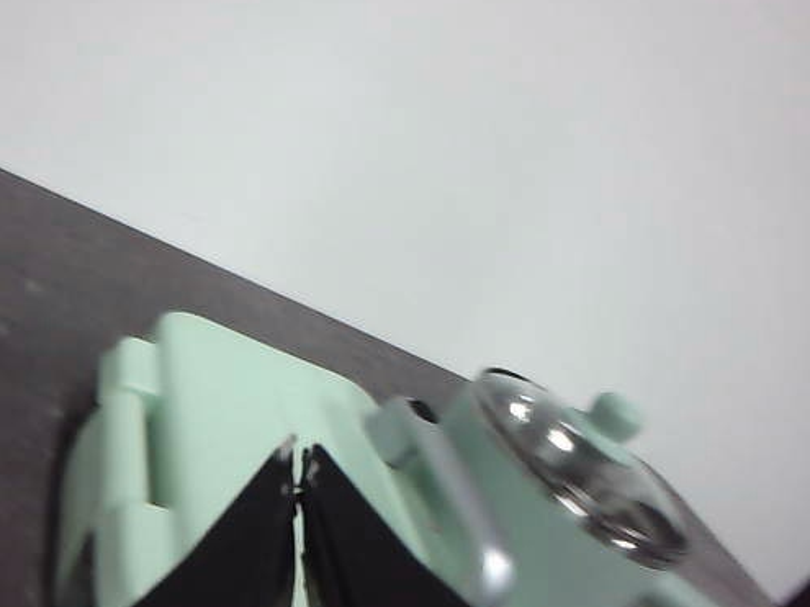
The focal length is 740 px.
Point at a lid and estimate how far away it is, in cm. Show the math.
Position in the image: (571, 447)
Edge pixels: (521, 377), (684, 548)
Size in pixels = sqrt((684 - 521)^2 + (548 - 377)^2) = 236 px
Actual size: about 14.3 cm
Depth = focal length * actual size / size in pixels = 740 * 14.3 / 236 = 44.8 cm
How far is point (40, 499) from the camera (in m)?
0.385
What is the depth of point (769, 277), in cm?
101.2
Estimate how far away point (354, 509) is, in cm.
9.6
